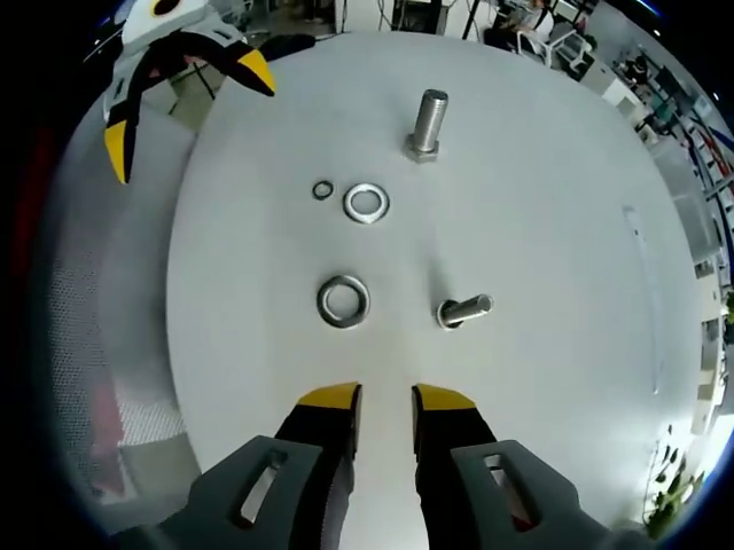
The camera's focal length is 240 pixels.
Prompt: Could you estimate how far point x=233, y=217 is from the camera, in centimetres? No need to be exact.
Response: About 17cm from the camera.

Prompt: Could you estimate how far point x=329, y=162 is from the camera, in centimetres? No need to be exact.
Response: About 19cm from the camera.

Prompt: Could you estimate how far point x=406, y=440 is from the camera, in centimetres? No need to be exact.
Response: About 14cm from the camera.

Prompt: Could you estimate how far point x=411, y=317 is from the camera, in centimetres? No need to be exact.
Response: About 16cm from the camera.

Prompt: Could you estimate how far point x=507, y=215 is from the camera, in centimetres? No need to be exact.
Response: About 19cm from the camera.

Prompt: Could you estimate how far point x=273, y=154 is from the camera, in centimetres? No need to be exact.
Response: About 19cm from the camera.

